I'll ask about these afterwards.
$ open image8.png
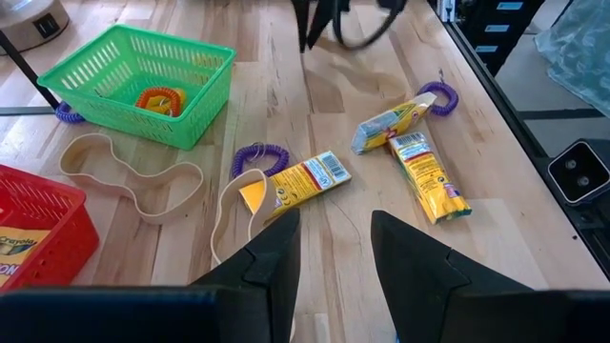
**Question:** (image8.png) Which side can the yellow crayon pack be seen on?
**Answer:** Right

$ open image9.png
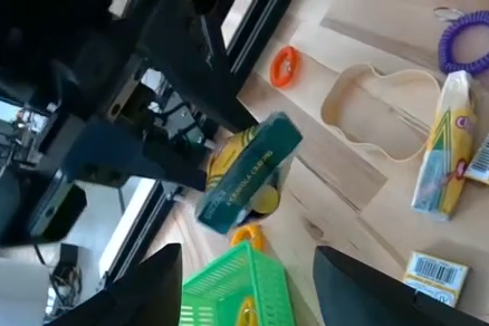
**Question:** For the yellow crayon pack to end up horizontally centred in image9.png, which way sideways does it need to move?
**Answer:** Left

